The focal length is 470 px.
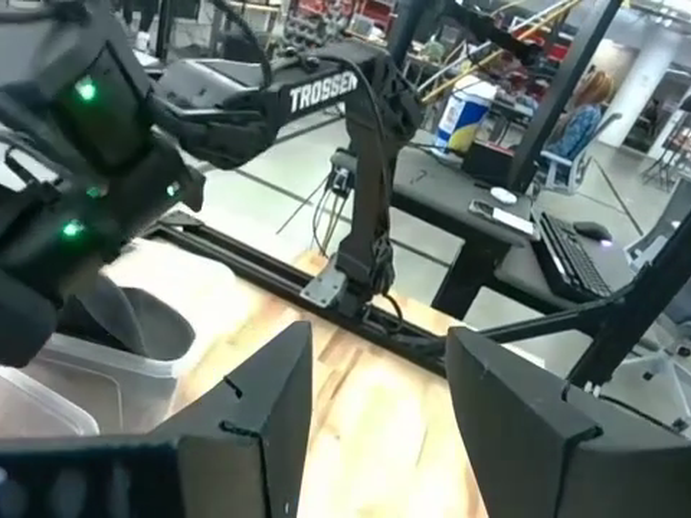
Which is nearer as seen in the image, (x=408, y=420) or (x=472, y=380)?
(x=472, y=380)

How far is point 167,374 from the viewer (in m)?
0.45

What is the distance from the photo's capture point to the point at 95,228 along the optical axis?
0.27 metres

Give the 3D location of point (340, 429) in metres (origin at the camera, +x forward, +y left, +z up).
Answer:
(0.603, 0.007, -0.222)

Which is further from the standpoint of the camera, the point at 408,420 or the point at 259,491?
the point at 408,420

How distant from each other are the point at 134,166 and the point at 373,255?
45.1 centimetres

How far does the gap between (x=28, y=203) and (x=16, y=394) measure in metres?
0.22

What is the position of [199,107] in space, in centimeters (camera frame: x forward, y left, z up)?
(31.7, 10.0, 10.3)

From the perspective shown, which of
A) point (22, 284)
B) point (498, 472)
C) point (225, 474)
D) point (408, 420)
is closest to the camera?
point (225, 474)

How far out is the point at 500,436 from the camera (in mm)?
80

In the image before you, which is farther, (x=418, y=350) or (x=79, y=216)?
(x=418, y=350)

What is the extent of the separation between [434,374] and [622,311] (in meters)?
0.29

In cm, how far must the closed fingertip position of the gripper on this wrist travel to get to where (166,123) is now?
21.8

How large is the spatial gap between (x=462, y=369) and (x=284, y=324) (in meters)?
0.65

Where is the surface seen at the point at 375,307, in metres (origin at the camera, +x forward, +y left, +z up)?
(0.805, -0.051, -0.083)

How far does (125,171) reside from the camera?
0.850 ft

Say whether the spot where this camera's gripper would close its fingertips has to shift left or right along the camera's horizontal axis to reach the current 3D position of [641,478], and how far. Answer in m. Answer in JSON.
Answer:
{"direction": "right", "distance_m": 0.022}

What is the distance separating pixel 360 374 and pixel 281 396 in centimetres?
64.9

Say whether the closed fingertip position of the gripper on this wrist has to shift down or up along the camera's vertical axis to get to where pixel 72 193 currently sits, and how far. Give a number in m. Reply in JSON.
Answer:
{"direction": "up", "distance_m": 0.057}

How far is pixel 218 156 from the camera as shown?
0.30 meters

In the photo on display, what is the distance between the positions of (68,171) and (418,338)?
0.62 m

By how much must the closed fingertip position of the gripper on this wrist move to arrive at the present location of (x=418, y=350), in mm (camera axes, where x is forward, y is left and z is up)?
(647, -108, -128)

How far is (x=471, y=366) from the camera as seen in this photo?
91mm

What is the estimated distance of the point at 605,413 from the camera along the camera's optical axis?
67 mm

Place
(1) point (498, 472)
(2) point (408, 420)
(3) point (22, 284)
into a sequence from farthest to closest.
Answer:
(2) point (408, 420), (3) point (22, 284), (1) point (498, 472)

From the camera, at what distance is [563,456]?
62 mm

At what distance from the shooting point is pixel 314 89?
0.39 metres
